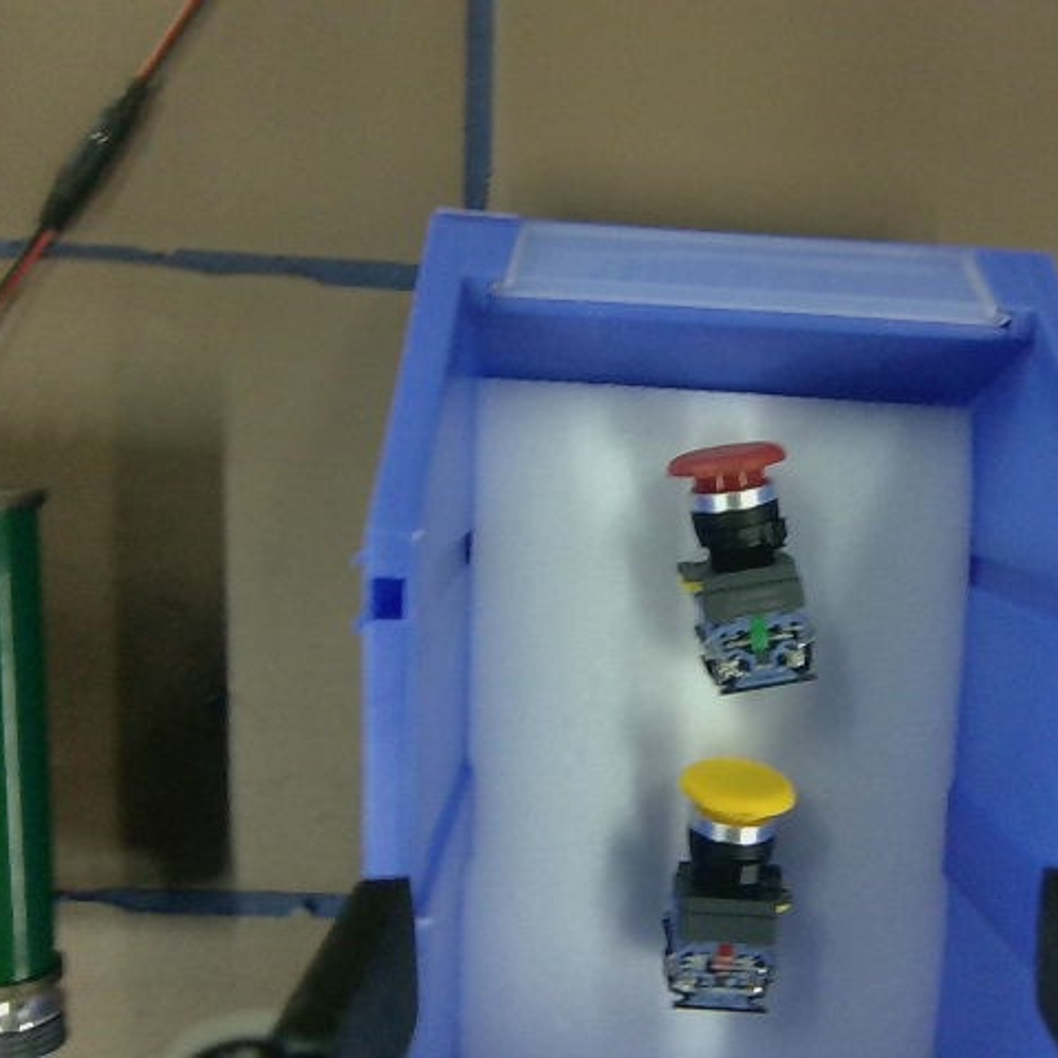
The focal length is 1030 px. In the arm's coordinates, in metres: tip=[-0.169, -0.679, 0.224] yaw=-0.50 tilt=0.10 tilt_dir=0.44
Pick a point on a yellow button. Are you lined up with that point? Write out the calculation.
Yellow button: pixel (737, 792)
Going straight down, the gripper lands at: (648, 678)
Gap right in the picture ≈ 0.028 m
Gap up in the picture ≈ -0.036 m
Picture right, in the arm's axes = (cos(yaw), sin(yaw)) = (cos(-0.50), sin(-0.50)) = (0.878, -0.479)
Picture up, in the arm's axes = (-sin(yaw), cos(yaw)) = (0.479, 0.878)
Move = gap right * picture right + gap up * picture up = 0.028 * (0.878, -0.479) + (-0.036) * (0.479, 0.878) = (0.007, -0.045) m
Target = tip + move = (-0.169, -0.679) + (0.007, -0.045) = (-0.162, -0.724) m
Length of the move = sqrt(0.007^2 + (-0.045)^2) = 0.046 m
Lined up (within 0.02 m)? 0.046 >= 0.02, so no
